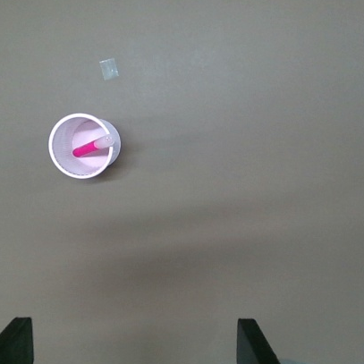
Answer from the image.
<question>Distance of the pink marker at (x=84, y=146) from the lens?</question>
<answer>Approx. 0.537 meters</answer>
<question>What translation, sideways and vertical only, points the jaws at the pink marker at (x=84, y=146)?</question>
<answer>0.105 meters left and 0.102 meters up</answer>
